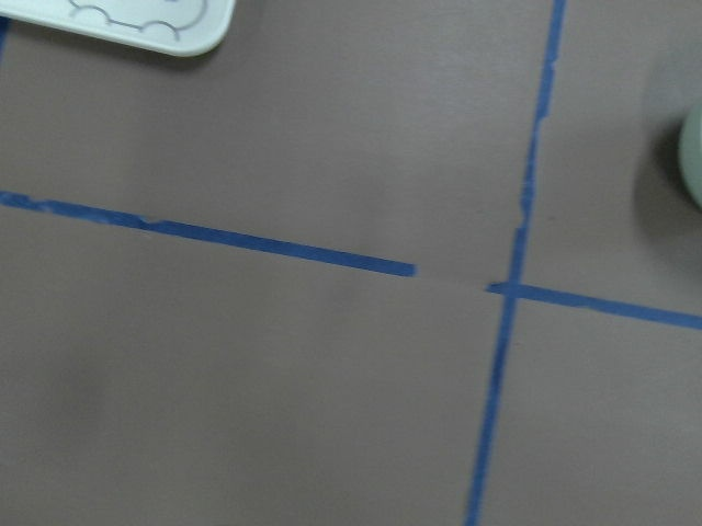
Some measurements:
[request] Does pixel (360, 442) sit beyond the 200 mm mark from the camera?
[reply] Yes
[request] i need the depth for pixel (676, 83)
Roughly is fine.
[reply] It's about 396 mm away.
[request] How far away does pixel (171, 320) sit from the point where this was shot? Roughly is fine.
[reply] It's about 352 mm away.
[request] What's the distance between pixel (360, 442) and pixel (171, 320)? Roughly is fine.
[reply] I get 156 mm.
[request] Tell me the distance between pixel (406, 181) and pixel (676, 83). Roughly is fine.
[reply] I'd say 230 mm.
[request] Is distance camera to pixel (684, 353) smaller than 170 mm?
[reply] No
